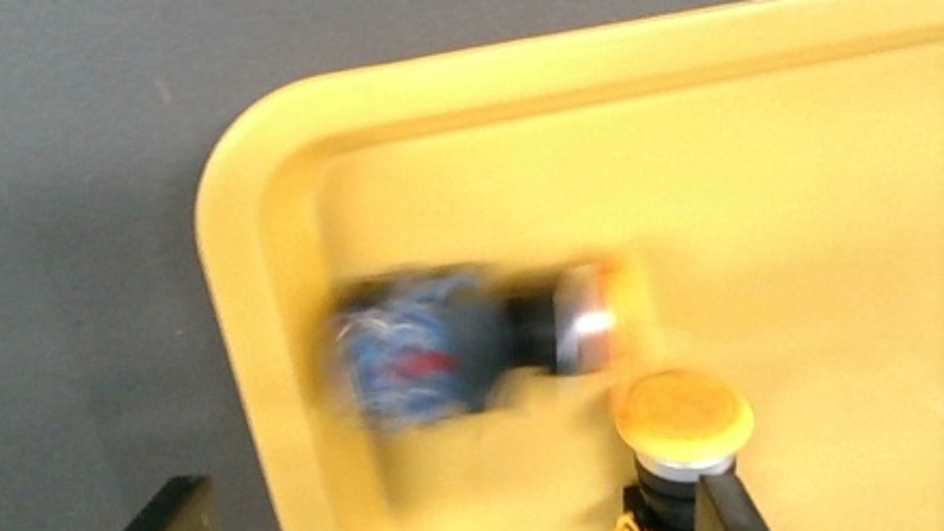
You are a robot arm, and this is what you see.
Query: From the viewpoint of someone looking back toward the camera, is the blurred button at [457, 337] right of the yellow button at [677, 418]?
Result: yes
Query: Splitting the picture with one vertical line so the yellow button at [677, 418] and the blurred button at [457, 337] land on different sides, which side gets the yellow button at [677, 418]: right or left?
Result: right
